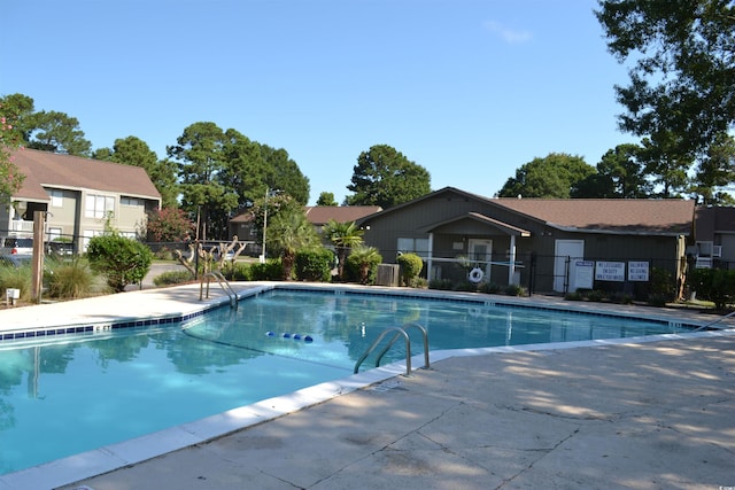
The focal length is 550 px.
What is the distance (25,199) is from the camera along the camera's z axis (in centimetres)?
2853

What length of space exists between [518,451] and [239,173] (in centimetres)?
5125

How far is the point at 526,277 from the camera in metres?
21.3

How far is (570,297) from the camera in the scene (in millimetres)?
18641

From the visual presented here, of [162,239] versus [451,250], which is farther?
[162,239]

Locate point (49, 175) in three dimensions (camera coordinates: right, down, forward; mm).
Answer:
(-19760, -4359, 33938)

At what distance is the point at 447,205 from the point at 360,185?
1651 inches

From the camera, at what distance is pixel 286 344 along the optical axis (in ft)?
32.6

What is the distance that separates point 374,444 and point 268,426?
0.93 meters

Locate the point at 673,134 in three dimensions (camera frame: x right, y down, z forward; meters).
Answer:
(9.81, -3.53, 17.48)

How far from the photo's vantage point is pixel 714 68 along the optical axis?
15.6 metres

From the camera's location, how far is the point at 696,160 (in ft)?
62.4

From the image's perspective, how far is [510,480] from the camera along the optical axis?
3471 mm

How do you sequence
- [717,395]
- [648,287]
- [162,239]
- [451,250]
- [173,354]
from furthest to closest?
[162,239], [451,250], [648,287], [173,354], [717,395]

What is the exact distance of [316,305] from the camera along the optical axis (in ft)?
53.3

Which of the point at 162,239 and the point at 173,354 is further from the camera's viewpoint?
the point at 162,239

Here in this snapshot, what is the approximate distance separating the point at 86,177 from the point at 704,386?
3792cm

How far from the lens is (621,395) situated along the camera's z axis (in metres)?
5.77

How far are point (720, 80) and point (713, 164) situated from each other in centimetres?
478

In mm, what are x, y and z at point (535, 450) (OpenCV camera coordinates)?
(1242, 1518, 4027)

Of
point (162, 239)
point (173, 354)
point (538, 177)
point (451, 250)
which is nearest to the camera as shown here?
point (173, 354)

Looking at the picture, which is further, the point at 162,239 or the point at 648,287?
the point at 162,239

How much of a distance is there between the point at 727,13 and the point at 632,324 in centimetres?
906
